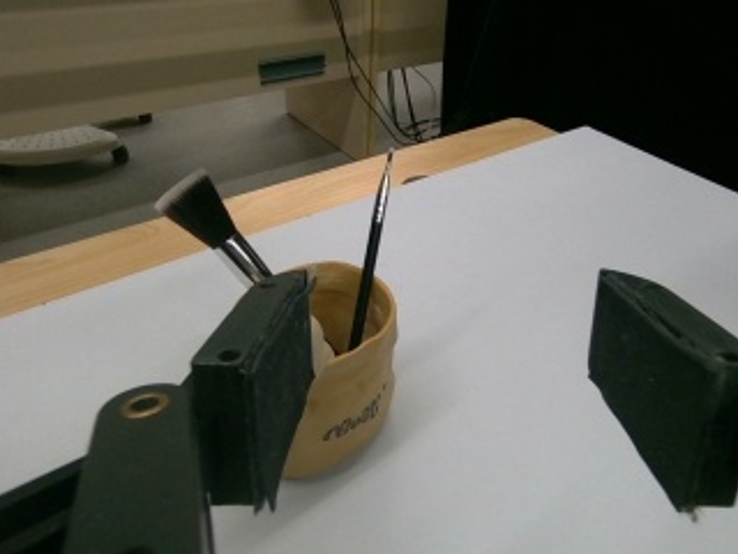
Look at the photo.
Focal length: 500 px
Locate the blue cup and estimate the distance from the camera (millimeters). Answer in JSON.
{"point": null, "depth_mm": null}
What's the distance from my viewpoint to the surface at (95, 132), in millimeters? Answer in JSON.
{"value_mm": 1695}
Point to the cup, then give the depth in millimeters. Answer in JSON.
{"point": [358, 400], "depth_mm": 232}
